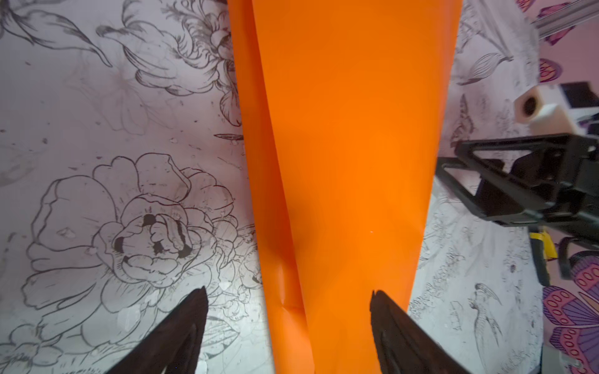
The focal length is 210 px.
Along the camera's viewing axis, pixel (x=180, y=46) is 0.14 m out.
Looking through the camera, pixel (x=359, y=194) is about 0.17 m away.
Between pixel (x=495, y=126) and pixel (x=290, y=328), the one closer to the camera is pixel (x=290, y=328).
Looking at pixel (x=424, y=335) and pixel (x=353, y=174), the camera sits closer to pixel (x=424, y=335).
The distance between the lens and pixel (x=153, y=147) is 0.13 m.
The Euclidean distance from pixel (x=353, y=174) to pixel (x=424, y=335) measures 0.11 m.
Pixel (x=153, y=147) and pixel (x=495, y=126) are 0.51 m apart.
